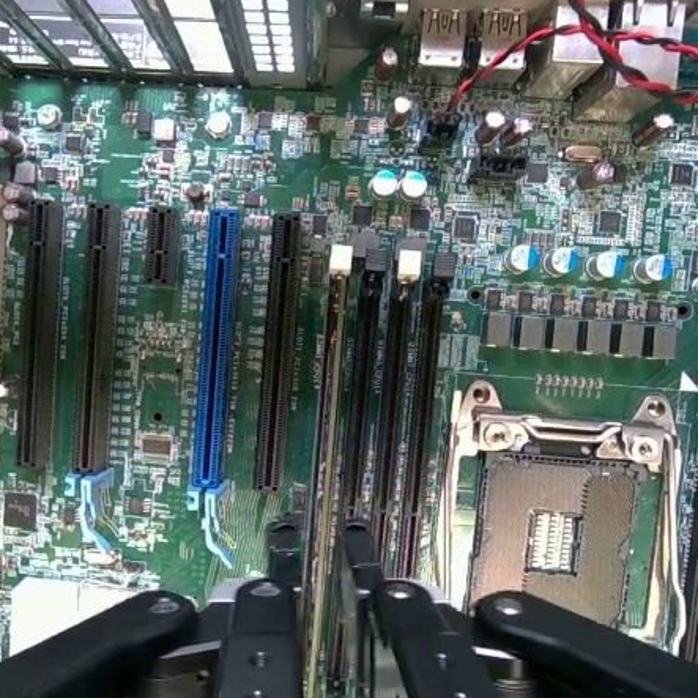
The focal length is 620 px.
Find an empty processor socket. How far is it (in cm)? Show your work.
Pixel: (553, 533)
Opposite edges: (478, 521), (623, 545)
Apparent size = √((623 − 478)² + (545 − 521)²) = 147 px
Real size ≈ 4.8 cm
Depth = focal length × real size / apparent size = 620 × 4.8 / 147 = 20.2 cm
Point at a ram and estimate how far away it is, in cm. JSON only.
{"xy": [325, 408], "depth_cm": 20.7}
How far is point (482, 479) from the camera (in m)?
0.204
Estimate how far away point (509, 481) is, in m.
0.204
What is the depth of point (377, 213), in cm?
20.5
